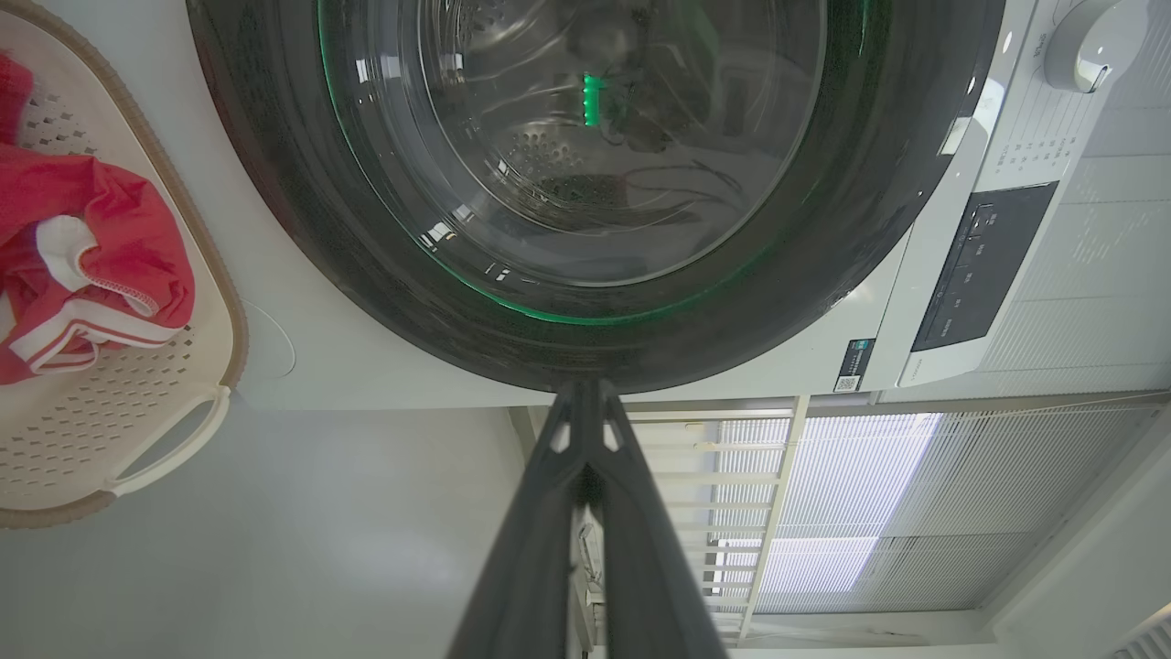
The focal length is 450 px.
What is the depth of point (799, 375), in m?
0.434
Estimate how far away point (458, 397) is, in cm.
47.2
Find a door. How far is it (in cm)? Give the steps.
Location: (366, 275)
Edge pixels: (262, 196), (930, 196)
Size in the image = 930 - 262 = 668 px
Physical size ≈ 46.1 cm
Distance = focal length × physical size / size in the image = 450 × 46.1 / 668 = 31.1 cm
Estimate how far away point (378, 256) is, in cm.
34.0
